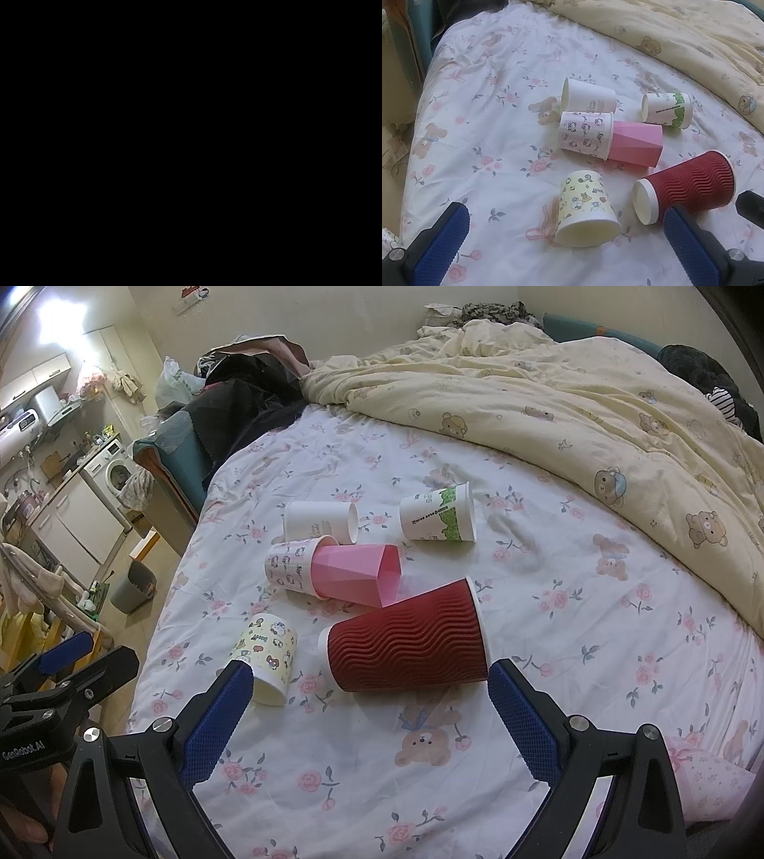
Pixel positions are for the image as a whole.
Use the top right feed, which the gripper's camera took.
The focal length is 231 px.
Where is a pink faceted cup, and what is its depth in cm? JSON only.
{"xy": [637, 143], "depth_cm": 30.5}
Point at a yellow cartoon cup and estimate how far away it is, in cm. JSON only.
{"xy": [587, 210], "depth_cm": 21.9}
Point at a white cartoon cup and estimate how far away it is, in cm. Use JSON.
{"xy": [585, 135], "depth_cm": 30.9}
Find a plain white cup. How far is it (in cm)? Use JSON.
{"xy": [589, 96], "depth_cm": 35.2}
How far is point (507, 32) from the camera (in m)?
0.56
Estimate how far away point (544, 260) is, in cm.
23.6
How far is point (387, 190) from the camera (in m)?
0.74
